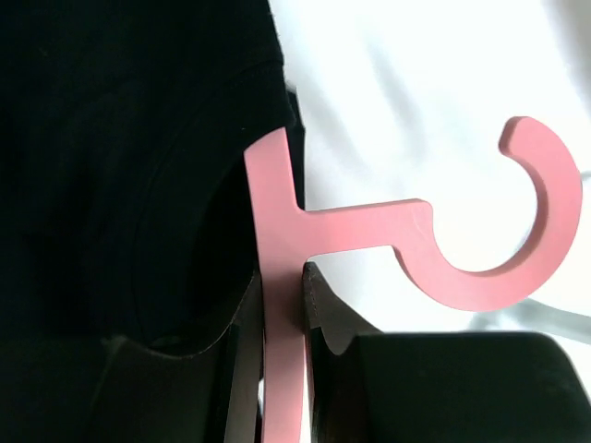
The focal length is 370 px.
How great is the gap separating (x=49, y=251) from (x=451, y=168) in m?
0.314

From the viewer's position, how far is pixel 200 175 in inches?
6.07

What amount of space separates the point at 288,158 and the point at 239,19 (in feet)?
0.194

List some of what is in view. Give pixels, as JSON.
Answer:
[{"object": "pink hanger", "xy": [278, 232]}]

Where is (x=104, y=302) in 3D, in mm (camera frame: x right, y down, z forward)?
(-98, 40, 184)

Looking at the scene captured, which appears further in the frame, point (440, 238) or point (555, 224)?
point (440, 238)

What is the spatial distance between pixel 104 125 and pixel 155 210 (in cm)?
5.6

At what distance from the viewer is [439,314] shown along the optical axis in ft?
1.090

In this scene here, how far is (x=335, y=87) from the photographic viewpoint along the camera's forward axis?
28.6cm

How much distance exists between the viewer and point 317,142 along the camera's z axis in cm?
28.2

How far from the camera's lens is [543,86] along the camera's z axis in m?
0.378

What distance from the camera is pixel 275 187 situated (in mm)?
140

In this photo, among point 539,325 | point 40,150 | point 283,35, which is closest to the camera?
point 40,150

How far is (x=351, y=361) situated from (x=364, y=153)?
0.279 metres

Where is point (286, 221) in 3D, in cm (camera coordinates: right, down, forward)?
(-0.4, -0.1, 14.2)

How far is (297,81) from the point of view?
10.80 inches

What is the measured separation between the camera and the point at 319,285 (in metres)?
0.114

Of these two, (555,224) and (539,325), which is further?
(539,325)
